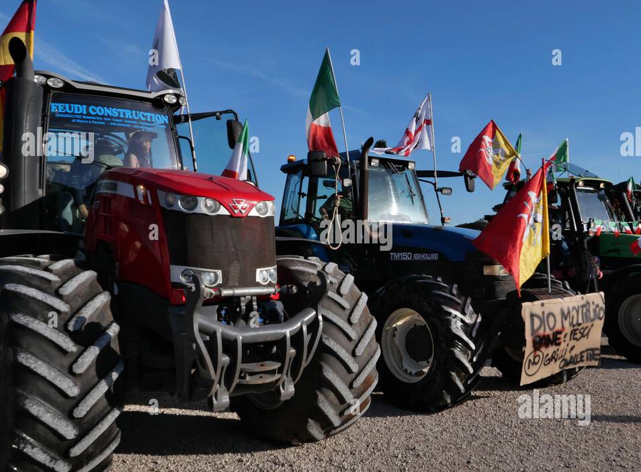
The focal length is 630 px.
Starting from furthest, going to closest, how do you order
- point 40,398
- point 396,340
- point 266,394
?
point 396,340, point 266,394, point 40,398

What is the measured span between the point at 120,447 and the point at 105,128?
2261mm

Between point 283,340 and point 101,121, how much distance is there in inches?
94.0

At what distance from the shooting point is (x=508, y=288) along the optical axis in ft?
19.8

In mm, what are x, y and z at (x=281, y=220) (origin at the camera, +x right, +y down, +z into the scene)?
(-492, -187, 8050)

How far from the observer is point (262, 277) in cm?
365

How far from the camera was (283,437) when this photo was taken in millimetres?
4179

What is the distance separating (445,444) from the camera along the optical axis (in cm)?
439

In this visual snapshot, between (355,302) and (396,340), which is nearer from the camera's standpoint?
(355,302)

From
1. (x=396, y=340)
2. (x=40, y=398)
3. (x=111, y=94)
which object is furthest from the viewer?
(x=396, y=340)

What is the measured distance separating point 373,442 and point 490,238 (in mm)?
2227

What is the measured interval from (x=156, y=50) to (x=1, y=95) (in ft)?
7.78

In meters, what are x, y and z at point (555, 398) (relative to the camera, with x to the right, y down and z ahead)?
(2.15, 1.49, 5.65)

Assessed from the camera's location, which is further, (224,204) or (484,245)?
(484,245)

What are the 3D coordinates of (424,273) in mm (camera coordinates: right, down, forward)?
(1079, 392, 6477)

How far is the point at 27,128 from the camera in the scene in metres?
4.20

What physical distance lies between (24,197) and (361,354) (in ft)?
7.96

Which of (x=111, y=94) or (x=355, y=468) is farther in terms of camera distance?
(x=111, y=94)

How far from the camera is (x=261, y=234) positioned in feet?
12.1

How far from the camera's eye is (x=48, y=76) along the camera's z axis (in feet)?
15.4

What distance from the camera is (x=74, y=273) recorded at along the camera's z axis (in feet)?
11.2

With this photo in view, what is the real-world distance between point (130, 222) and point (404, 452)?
7.60ft

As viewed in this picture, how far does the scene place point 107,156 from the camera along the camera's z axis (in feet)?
15.3
